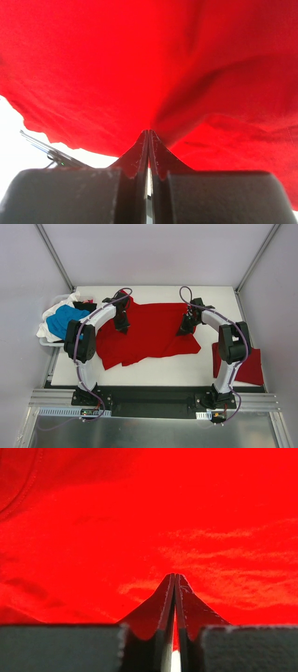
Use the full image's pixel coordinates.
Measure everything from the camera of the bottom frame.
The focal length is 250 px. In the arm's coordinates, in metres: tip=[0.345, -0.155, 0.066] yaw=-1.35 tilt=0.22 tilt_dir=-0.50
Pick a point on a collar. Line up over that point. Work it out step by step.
Collar: at (8, 469)
Where the gripper would land: (162, 532)
Error right in the image ≈ -0.086 m
Error up in the image ≈ 0.053 m
Image right, in the arm's axes = (cos(yaw), sin(yaw)) = (cos(-1.35), sin(-1.35)) = (0.219, -0.976)
Image up, in the arm's axes = (-sin(yaw), cos(yaw)) = (0.976, 0.219)
Move = error right × image right + error up × image up = -0.086 × (0.219, -0.976) + 0.053 × (0.976, 0.219) = (0.033, 0.096) m
Target = tip + move = (0.345, -0.155) + (0.033, 0.096) = (0.378, -0.059) m
Distance to move = √(0.033² + 0.096²) = 0.102 m
Lined up to begin with (within 0.02 m)? 0.102 ≥ 0.02, so no
